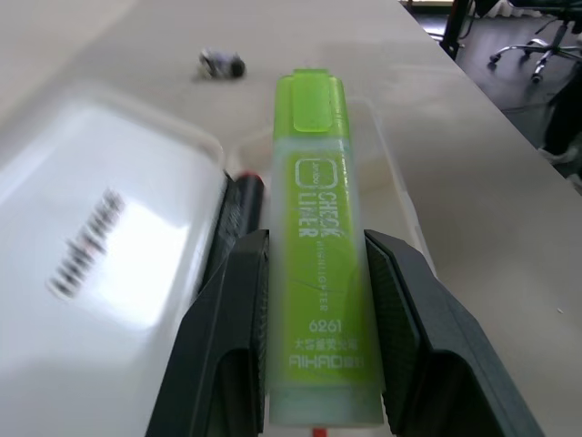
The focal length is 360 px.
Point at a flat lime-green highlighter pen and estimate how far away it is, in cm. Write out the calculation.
Location: (321, 236)
Opposite edges: (271, 248), (365, 248)
Size in the image = 365 - 271 = 94 px
Actual size ≈ 2.3 cm
Depth = focal length · actual size / size in the image = 360 · 2.3 / 94 = 8.8 cm
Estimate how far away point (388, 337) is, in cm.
7.0
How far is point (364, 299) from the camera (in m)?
0.078
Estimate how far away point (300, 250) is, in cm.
8.5
